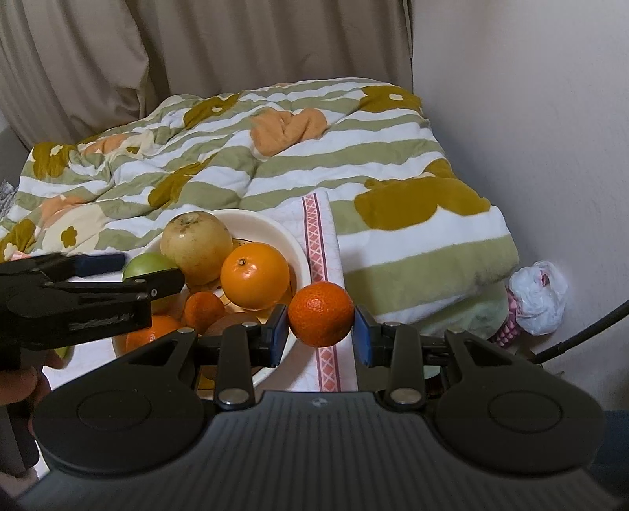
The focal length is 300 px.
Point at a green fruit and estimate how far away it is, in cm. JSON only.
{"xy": [145, 263], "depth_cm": 21.0}
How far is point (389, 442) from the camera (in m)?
0.044
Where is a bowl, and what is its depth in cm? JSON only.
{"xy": [247, 226], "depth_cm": 29.5}
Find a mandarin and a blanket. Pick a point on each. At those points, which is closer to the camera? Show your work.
Mandarin: pixel (322, 307), depth ≈ 12.9 cm
Blanket: pixel (420, 242), depth ≈ 41.0 cm
Comparison: 12.9 < 41.0
Closer to the camera: mandarin
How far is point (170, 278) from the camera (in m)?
0.188
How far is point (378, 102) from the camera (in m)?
0.848
